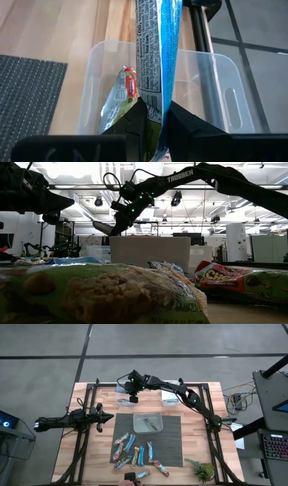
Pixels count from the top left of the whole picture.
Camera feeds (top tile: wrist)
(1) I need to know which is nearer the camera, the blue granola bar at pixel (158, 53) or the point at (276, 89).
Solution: That's the blue granola bar at pixel (158, 53).
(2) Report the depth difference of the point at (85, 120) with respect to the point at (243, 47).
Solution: -141.3 cm, approximately.
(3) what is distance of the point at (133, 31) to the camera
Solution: The depth is 29.3 cm.
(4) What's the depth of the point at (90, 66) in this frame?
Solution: About 17.2 cm from the camera.
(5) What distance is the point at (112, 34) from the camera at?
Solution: 28.0 cm or so.
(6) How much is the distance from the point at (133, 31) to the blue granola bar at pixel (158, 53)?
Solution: approx 23.1 cm
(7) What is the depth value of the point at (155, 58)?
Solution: Around 8.1 cm.
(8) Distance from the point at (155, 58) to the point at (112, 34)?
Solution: Roughly 22.4 cm in a straight line.
